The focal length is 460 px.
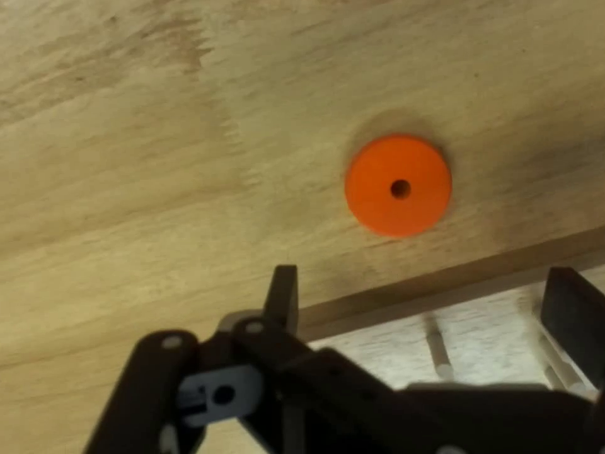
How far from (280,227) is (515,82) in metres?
0.10

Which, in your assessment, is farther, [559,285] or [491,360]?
[491,360]

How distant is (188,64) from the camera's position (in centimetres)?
16.3

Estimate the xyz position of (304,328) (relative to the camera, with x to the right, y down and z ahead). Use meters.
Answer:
(0.001, 0.042, 0.194)

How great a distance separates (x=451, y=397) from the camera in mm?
90

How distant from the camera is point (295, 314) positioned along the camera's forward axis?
14.0cm

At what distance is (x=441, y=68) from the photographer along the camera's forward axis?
0.507 ft

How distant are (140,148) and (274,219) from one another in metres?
0.06

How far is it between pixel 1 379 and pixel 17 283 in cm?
5.2

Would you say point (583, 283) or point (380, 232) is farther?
point (380, 232)

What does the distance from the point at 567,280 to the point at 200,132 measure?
0.13 m

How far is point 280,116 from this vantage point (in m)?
0.17

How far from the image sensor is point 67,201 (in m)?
0.18

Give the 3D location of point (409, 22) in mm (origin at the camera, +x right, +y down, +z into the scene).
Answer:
(35, -67, 151)

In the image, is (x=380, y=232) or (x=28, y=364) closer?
(x=380, y=232)

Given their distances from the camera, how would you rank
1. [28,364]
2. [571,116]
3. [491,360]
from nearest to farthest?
[571,116] → [491,360] → [28,364]

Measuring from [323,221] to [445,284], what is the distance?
0.06 metres

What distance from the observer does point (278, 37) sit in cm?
15.7

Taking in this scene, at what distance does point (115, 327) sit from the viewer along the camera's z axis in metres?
0.20

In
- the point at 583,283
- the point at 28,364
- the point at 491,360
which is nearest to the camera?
the point at 583,283

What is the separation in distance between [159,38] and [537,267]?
0.531 feet

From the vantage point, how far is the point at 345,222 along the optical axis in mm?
177

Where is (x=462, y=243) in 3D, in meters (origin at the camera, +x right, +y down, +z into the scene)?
(0.062, 0.006, 0.175)
